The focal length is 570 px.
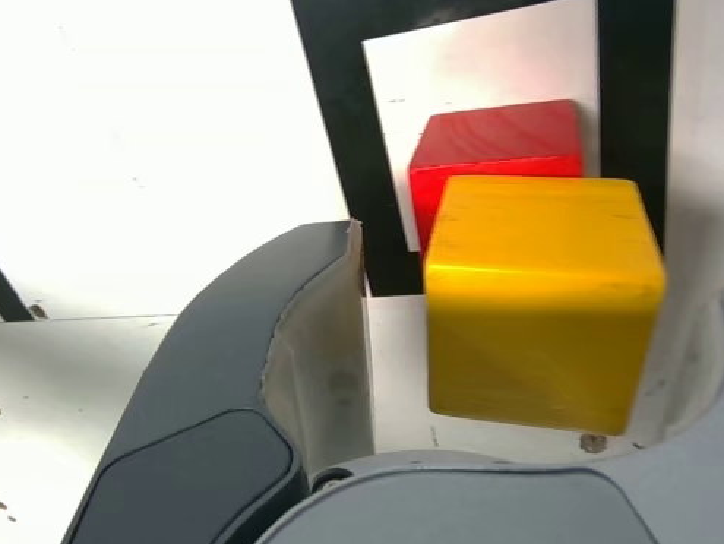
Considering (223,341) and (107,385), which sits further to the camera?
(107,385)

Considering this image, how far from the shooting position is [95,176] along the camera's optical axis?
0.212m

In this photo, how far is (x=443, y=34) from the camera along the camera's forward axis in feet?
0.514

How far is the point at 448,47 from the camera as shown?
0.520 feet

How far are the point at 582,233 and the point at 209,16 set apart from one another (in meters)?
0.127

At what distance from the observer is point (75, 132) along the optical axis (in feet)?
0.665

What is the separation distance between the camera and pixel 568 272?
0.326 ft

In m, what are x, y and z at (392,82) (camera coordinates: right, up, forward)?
(0.009, 0.055, 0.167)

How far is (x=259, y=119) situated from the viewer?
0.184 m

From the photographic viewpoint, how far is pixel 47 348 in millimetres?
278

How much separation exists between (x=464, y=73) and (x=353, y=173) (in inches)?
1.84

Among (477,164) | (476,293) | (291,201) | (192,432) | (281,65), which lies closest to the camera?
(192,432)

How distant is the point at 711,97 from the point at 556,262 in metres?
0.088

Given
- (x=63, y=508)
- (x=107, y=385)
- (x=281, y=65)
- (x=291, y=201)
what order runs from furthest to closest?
1. (x=63, y=508)
2. (x=107, y=385)
3. (x=291, y=201)
4. (x=281, y=65)

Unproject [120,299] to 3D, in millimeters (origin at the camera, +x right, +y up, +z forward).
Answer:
(-105, -12, 246)

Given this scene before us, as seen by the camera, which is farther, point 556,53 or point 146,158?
point 146,158

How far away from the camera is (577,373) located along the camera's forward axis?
0.107 m

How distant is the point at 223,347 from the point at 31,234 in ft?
0.637

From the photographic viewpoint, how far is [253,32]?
16.9 centimetres

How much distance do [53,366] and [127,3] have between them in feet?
0.627

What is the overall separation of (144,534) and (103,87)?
0.556ft

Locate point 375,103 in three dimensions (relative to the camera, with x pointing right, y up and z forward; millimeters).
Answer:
(4, 51, 172)

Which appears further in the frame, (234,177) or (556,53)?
(234,177)
